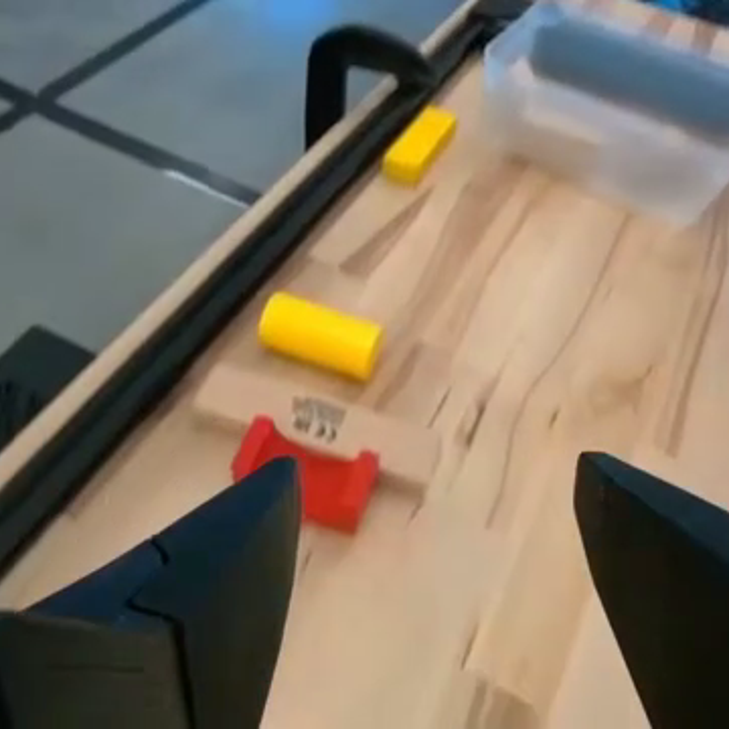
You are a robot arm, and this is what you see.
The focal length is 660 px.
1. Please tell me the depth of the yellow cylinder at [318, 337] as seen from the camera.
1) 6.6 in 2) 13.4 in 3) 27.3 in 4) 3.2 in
2)
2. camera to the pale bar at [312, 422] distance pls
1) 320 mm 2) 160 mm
1)
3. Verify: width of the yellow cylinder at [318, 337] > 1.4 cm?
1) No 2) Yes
2)
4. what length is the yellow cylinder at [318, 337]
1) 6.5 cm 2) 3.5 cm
1)
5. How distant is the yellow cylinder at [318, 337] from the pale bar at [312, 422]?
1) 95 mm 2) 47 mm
2)
